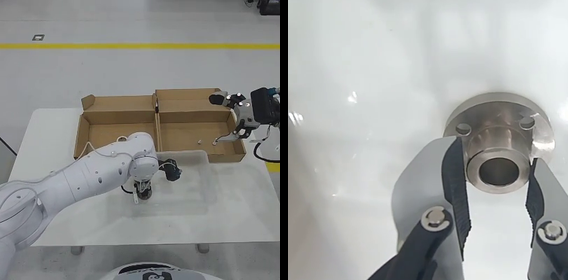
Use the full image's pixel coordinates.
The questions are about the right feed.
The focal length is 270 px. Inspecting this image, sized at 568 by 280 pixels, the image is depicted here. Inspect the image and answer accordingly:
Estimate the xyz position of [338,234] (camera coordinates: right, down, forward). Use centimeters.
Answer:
(-5.7, 6.1, 18.2)

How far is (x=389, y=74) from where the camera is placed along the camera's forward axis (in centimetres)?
12.4

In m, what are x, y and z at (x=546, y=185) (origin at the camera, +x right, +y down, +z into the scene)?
(0.048, 0.018, 0.100)

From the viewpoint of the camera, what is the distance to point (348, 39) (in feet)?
0.388

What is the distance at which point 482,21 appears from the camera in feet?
0.337

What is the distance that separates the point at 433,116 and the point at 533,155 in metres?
0.053

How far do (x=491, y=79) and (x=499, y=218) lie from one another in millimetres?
97

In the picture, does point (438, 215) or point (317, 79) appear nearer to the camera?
point (438, 215)

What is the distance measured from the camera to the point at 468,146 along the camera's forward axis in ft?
0.411

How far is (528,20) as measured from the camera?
9.9 cm

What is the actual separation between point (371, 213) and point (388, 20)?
0.119 meters

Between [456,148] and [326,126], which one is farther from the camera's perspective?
[326,126]

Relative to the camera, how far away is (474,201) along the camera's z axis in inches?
6.42

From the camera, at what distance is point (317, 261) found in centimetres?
16.3

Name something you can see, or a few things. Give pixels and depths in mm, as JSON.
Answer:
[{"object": "flanged metal bushing", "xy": [499, 145], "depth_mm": 114}]

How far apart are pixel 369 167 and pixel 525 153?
90 millimetres

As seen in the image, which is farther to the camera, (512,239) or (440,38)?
(512,239)

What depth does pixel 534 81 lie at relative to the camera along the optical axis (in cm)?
11.1
